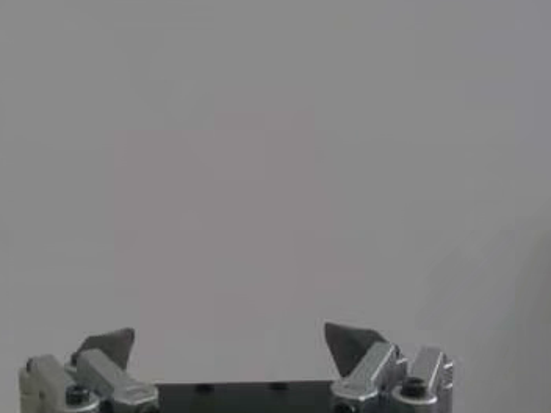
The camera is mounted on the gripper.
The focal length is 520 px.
Camera distance of the spot at pixel (451, 302)? (in cm) Answer in a sentence.
=> From the viewpoint of this photo, the spot at pixel (451, 302) is 60.0 cm away.
Is the distance from the camera to the spot at pixel (168, 368) smaller than the distance from the camera to the spot at pixel (478, 344)?
=> yes
Determine whether the spot at pixel (529, 28) is located at a distance greater than 87 cm from the camera.
=> no
How far away from the viewer does the spot at pixel (536, 333) sit? (in cm) Answer in a sentence.
=> The distance between the lens and the spot at pixel (536, 333) is 61.6 cm.
